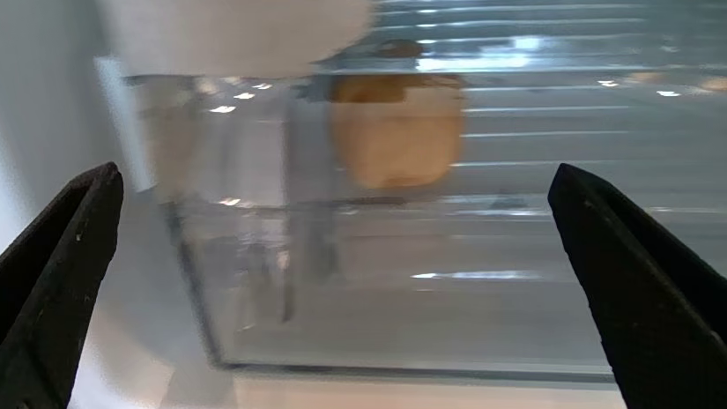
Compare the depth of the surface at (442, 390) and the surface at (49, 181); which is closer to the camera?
The surface at (49, 181).
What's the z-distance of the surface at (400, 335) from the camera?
209 mm.
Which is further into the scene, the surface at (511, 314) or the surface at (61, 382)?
The surface at (511, 314).
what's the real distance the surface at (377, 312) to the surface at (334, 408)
39 mm.
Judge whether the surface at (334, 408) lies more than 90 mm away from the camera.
Yes.
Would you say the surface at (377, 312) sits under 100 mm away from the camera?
No.
